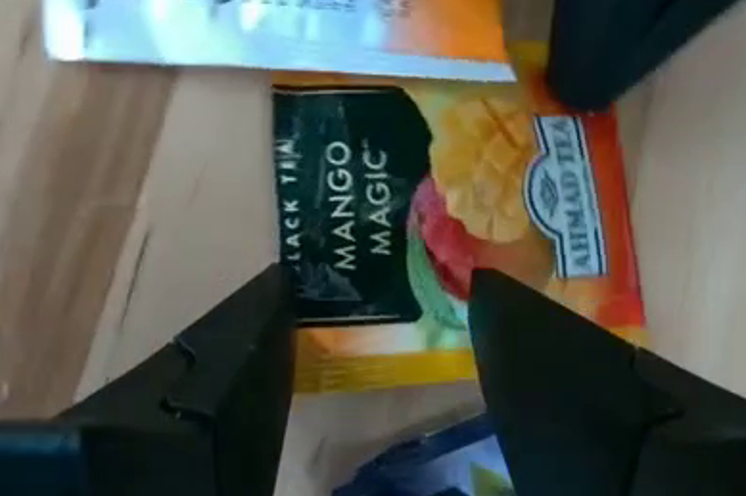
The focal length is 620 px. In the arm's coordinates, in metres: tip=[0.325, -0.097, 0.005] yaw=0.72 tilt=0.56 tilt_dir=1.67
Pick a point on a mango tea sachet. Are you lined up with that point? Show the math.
Mango tea sachet: pixel (459, 215)
Going straight down, the gripper lands at: (394, 300)
Offset right in the image ≈ 0.014 m
Offset up in the image ≈ 0.016 m
Image right, in the arm's axes = (cos(yaw), sin(yaw)) = (cos(0.72), sin(0.72)) = (0.752, 0.659)
Image up, in the arm's axes = (-sin(yaw), cos(yaw)) = (-0.659, 0.752)
Move = offset right * image right + offset up * image up = 0.014 * (0.752, 0.659) + 0.016 * (-0.659, 0.752) = (0.000, 0.021) m
New position = tip + move = (0.325, -0.097) + (0.000, 0.021) = (0.325, -0.076) m
Distance to move = sqrt(0.000^2 + 0.021^2) = 0.021 m
Lined up (within 0.02 m)? 0.021 >= 0.02, so no
